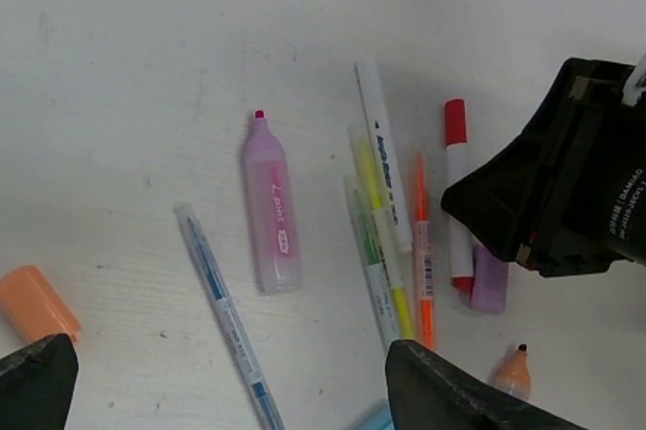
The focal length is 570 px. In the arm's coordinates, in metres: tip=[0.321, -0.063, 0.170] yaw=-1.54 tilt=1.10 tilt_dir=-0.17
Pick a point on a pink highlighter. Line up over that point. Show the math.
Pink highlighter: pixel (264, 156)
Going straight down, the gripper lands at: (133, 369)
Error right in the image ≈ 0.065 m
Error up in the image ≈ 0.116 m
Image right, in the arm's axes = (cos(yaw), sin(yaw)) = (cos(-1.54), sin(-1.54)) = (0.031, -1.000)
Image up, in the arm's axes = (-sin(yaw), cos(yaw)) = (1.000, 0.031)
Move = error right * image right + error up * image up = 0.065 * (0.031, -1.000) + 0.116 * (1.000, 0.031) = (0.118, -0.061) m
Target = tip + move = (0.321, -0.063) + (0.118, -0.061) = (0.439, -0.124) m
Length of the move = sqrt(0.118^2 + (-0.061)^2) = 0.133 m
Lined up before the move (within 0.02 m)? 0.133 >= 0.02, so no
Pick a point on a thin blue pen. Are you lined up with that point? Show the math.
Thin blue pen: pixel (245, 357)
Going straight down, the gripper lands at: (133, 369)
Error right in the image ≈ 0.059 m
Error up in the image ≈ 0.007 m
Image right, in the arm's axes = (cos(yaw), sin(yaw)) = (cos(-1.54), sin(-1.54)) = (0.031, -1.000)
Image up, in the arm's axes = (-sin(yaw), cos(yaw)) = (1.000, 0.031)
Move = error right * image right + error up * image up = 0.059 * (0.031, -1.000) + 0.007 * (1.000, 0.031) = (0.009, -0.059) m
Target = tip + move = (0.321, -0.063) + (0.009, -0.059) = (0.330, -0.122) m
Length of the move = sqrt(0.009^2 + (-0.059)^2) = 0.060 m
Lined up (within 0.02 m)? 0.060 >= 0.02, so no
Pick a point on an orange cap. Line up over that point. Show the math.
Orange cap: pixel (28, 299)
Going straight down, the gripper lands at: (133, 369)
Error right in the image ≈ -0.051 m
Error up in the image ≈ 0.031 m
Image right, in the arm's axes = (cos(yaw), sin(yaw)) = (cos(-1.54), sin(-1.54)) = (0.031, -1.000)
Image up, in the arm's axes = (-sin(yaw), cos(yaw)) = (1.000, 0.031)
Move = error right * image right + error up * image up = -0.051 * (0.031, -1.000) + 0.031 * (1.000, 0.031) = (0.029, 0.052) m
Target = tip + move = (0.321, -0.063) + (0.029, 0.052) = (0.350, -0.011) m
Length of the move = sqrt(0.029^2 + 0.052^2) = 0.060 m
Lined up before the move (within 0.02 m)? 0.060 >= 0.02, so no
